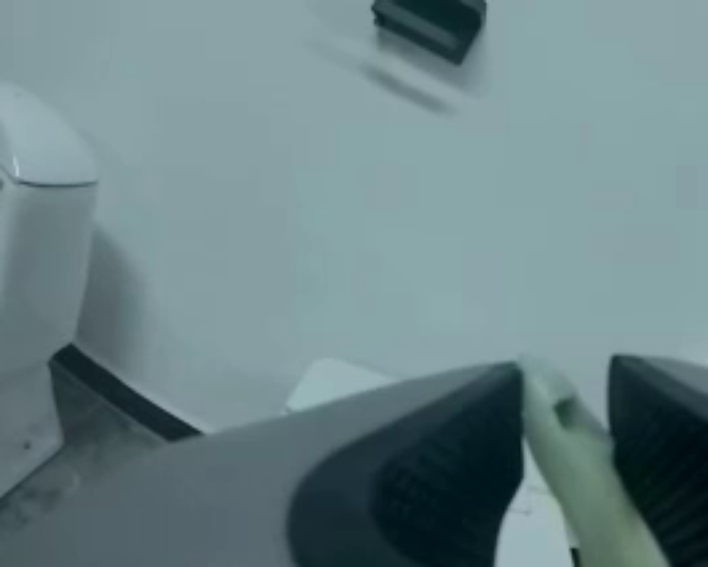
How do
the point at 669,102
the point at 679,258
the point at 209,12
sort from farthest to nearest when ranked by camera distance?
the point at 209,12 > the point at 679,258 > the point at 669,102

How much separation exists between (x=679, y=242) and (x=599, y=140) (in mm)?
268

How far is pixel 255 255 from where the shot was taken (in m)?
0.841

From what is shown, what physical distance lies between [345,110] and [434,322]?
16.47 inches

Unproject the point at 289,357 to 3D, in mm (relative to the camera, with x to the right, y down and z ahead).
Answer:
(-130, 147, 897)

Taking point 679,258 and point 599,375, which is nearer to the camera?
point 679,258

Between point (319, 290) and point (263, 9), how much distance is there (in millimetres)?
528

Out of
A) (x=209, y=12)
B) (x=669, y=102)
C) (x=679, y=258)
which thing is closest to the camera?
(x=669, y=102)

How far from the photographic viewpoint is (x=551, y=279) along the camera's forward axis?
0.689 meters

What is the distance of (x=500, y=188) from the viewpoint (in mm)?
661

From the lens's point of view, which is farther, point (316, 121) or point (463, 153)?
point (316, 121)

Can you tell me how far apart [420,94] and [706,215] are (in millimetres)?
604

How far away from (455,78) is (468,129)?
0.307ft

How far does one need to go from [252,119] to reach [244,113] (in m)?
0.020

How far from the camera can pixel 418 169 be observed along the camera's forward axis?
2.277 feet

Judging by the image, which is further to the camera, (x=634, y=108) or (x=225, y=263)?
(x=225, y=263)

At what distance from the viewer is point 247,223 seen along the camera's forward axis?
0.824 metres

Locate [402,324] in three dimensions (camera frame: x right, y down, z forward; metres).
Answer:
(0.088, 0.079, 0.801)

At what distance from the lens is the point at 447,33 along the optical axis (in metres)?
0.538

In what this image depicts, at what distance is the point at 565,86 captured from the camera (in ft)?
1.852

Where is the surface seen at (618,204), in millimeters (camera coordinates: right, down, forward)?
(461, -125, 604)

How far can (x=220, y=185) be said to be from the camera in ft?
2.683

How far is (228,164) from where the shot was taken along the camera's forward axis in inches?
31.45
